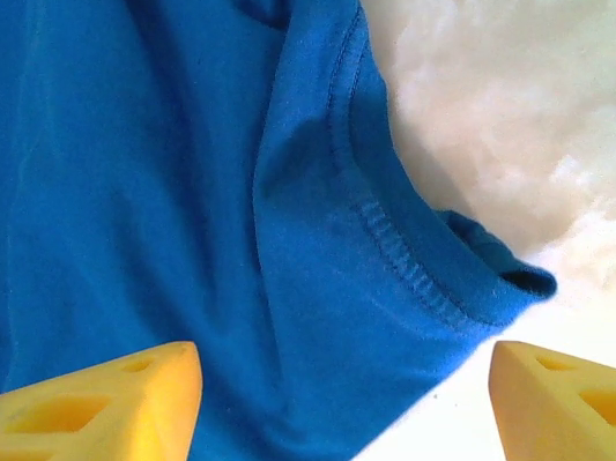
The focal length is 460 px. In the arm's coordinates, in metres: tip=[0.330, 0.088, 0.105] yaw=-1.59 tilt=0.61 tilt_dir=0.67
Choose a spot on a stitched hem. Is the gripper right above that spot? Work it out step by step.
Stitched hem: at (400, 246)
Going straight down, the gripper lands at: (419, 302)
Error right in the picture ~ -0.005 m
Error up in the picture ~ 0.019 m
Picture right, in the arm's axes = (cos(yaw), sin(yaw)) = (cos(-1.59), sin(-1.59)) = (-0.019, -1.000)
Picture up, in the arm's axes = (-sin(yaw), cos(yaw)) = (1.000, -0.019)
Move = error right * picture right + error up * picture up = -0.005 * (-0.019, -1.000) + 0.019 * (1.000, -0.019) = (0.019, 0.005) m
New position = tip + move = (0.330, 0.088) + (0.019, 0.005) = (0.349, 0.093) m
Length of the move = sqrt(0.019**2 + 0.005**2) = 0.01965 m
Lined up (within 0.02 m)? 0.01965 < 0.02, so yes
